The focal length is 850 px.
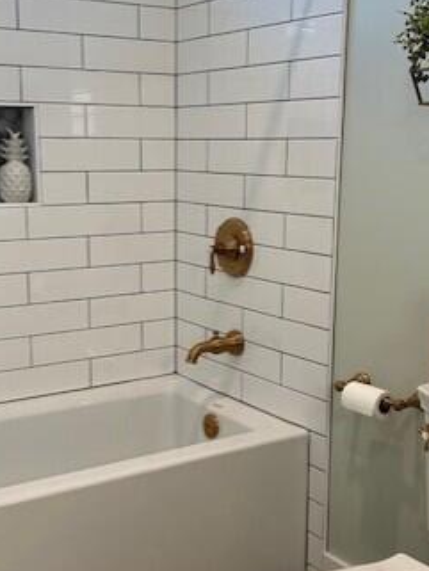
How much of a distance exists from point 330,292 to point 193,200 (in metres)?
0.77

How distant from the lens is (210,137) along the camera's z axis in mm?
2837

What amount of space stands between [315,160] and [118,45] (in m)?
0.87

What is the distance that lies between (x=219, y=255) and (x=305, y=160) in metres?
0.49

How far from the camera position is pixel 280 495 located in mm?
2527

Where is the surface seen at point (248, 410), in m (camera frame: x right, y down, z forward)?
(0.11, 0.41, 2.73)

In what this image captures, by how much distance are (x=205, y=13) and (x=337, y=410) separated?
4.46 feet

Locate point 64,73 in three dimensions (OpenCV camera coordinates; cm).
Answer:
(-48, -68, 277)

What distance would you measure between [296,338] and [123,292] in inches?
29.1

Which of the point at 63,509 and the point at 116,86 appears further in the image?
the point at 116,86

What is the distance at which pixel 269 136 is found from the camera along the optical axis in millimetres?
2570

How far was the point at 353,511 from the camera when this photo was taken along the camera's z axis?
2425 millimetres

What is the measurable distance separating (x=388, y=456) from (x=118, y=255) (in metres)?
1.20

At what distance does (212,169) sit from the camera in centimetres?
284

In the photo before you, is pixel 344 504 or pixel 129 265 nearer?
pixel 344 504

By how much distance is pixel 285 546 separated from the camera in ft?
8.44

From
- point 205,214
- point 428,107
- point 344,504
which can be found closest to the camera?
point 428,107

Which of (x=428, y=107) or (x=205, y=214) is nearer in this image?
(x=428, y=107)

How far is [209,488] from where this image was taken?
2.39m

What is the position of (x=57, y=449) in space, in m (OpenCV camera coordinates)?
(-0.53, 0.55, 2.83)

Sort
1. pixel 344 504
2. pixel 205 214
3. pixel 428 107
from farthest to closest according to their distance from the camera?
pixel 205 214, pixel 344 504, pixel 428 107

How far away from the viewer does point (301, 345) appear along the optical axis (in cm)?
252

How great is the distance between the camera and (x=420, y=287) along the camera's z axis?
2140 mm
